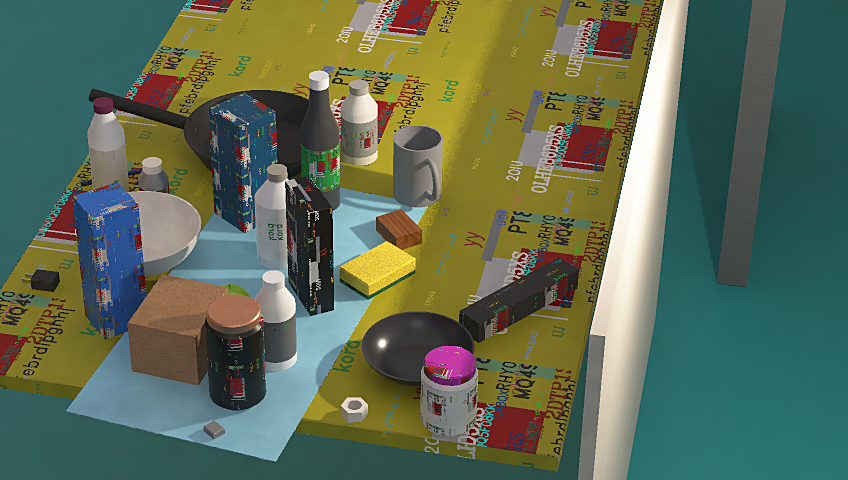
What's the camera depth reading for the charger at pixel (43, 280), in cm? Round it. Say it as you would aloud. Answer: two hundred eighty-three centimetres
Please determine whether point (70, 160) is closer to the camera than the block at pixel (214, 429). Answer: no
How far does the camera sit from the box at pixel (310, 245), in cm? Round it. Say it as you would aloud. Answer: two hundred seventy-three centimetres
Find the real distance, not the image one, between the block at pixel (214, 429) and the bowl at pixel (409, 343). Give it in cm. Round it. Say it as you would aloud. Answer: thirty-three centimetres
